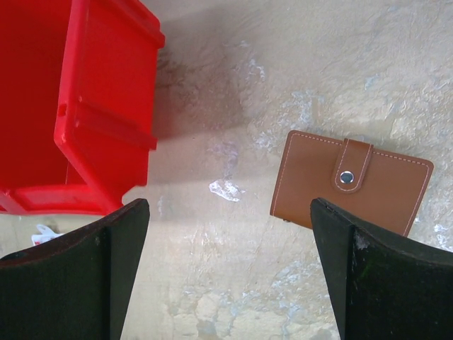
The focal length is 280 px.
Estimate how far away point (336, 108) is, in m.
0.225
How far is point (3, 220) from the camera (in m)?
0.427
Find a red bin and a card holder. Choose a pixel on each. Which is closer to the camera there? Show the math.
Red bin: at (79, 58), depth ≈ 15.4 cm
Card holder: at (379, 185), depth ≈ 20.3 cm
Comparison: 15.4 < 20.3
Closer to the camera: red bin
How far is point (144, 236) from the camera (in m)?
0.142
